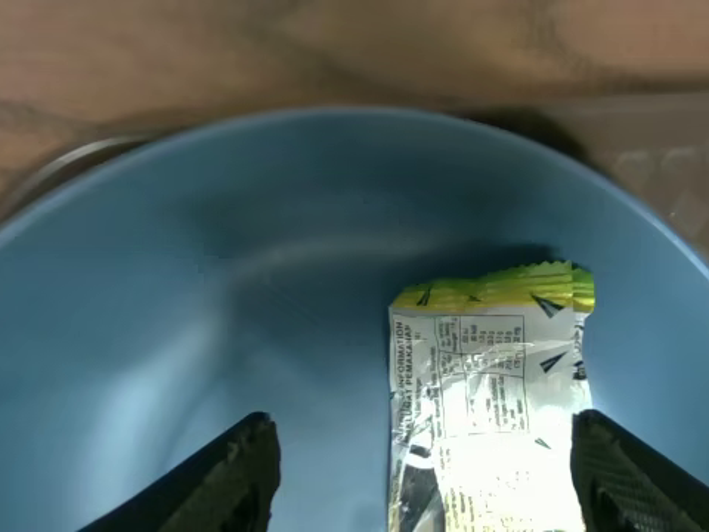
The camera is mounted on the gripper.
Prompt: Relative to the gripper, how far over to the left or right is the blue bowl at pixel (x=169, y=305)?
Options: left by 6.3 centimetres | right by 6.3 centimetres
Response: left by 6.3 centimetres

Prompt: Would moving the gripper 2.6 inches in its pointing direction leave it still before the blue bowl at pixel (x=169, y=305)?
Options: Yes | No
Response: No

